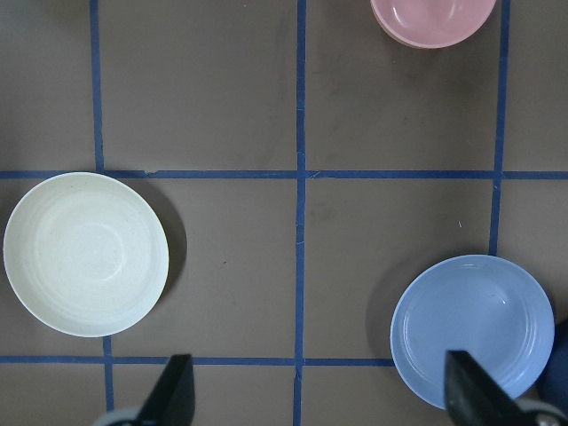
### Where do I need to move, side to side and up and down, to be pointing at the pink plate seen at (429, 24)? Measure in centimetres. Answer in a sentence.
The lateral and vertical move bringing the gripper in line with the pink plate seen at (429, 24) is 15 cm to the right and 24 cm up.

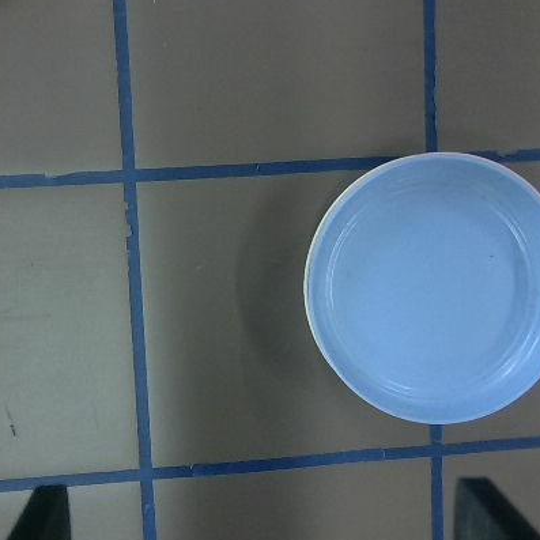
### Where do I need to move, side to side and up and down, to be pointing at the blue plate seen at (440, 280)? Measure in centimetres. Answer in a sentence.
The lateral and vertical move bringing the gripper in line with the blue plate seen at (440, 280) is 17 cm to the right and 1 cm up.

